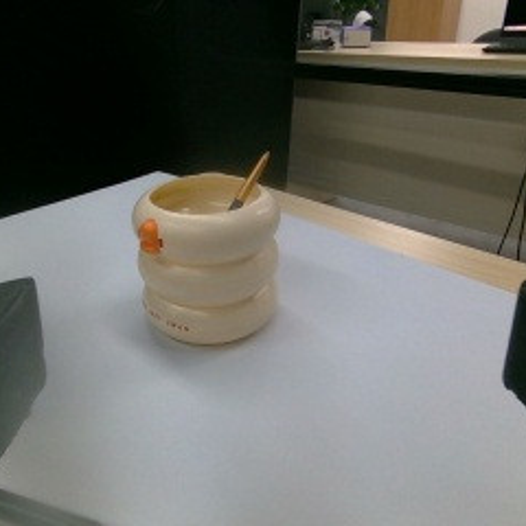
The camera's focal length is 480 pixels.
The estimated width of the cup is 9.5 centimetres.
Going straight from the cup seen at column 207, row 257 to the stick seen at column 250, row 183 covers 7.5 centimetres.
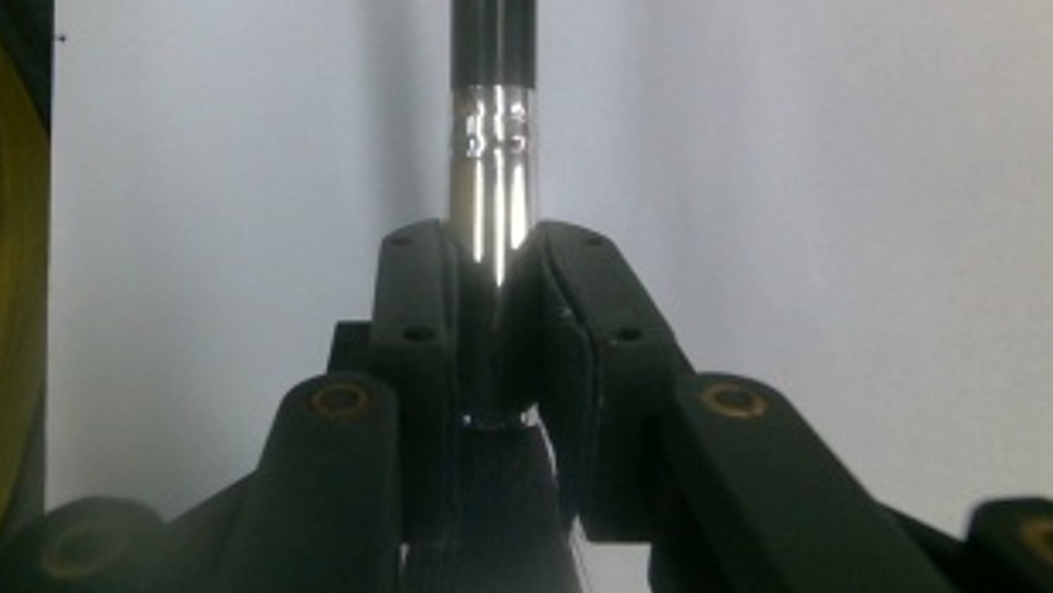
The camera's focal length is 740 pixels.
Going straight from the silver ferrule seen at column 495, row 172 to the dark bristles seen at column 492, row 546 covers 4.1 centimetres.
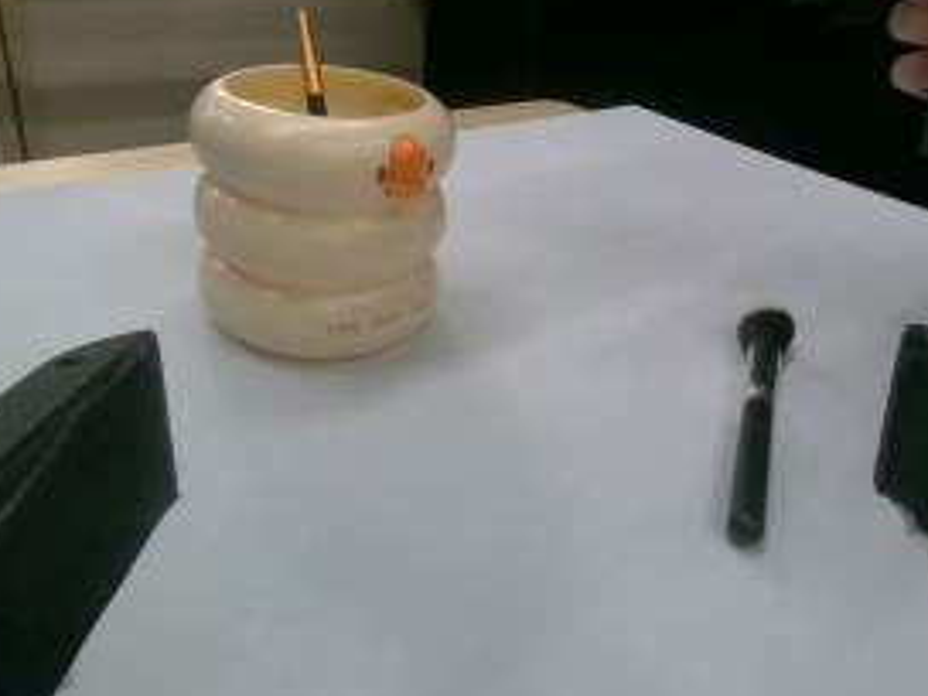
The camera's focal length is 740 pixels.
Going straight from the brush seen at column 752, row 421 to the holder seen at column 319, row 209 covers 18.1 centimetres.
